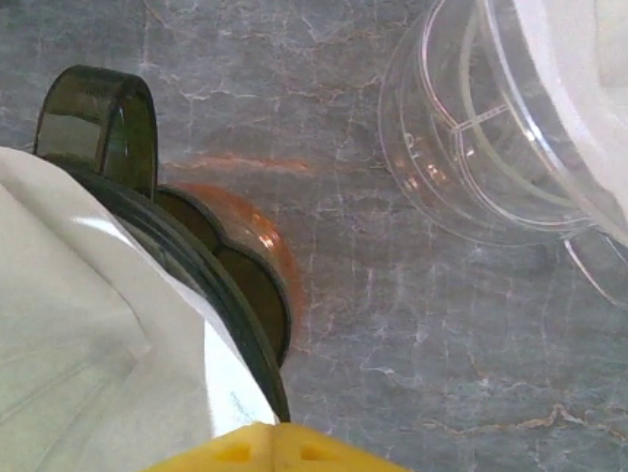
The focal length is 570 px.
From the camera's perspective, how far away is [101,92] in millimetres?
106

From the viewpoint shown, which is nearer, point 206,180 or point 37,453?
point 37,453

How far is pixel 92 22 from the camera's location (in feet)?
0.834

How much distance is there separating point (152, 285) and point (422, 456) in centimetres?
19.8

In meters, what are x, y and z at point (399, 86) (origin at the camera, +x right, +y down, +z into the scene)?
(0.037, -0.065, 0.252)

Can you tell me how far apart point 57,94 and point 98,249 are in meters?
0.031

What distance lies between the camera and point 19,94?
25.7cm

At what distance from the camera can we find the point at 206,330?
0.313ft

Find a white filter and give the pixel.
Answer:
(593, 67)

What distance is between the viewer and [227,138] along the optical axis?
10.08 inches

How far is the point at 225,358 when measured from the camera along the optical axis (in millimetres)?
95

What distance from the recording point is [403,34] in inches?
9.90

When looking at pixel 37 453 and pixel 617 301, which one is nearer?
pixel 37 453

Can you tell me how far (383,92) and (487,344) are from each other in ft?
0.396

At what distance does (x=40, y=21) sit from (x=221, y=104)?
94 millimetres

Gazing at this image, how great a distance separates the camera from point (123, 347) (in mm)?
157

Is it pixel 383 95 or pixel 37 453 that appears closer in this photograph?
pixel 37 453

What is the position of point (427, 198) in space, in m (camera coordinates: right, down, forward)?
(0.049, -0.017, 0.255)
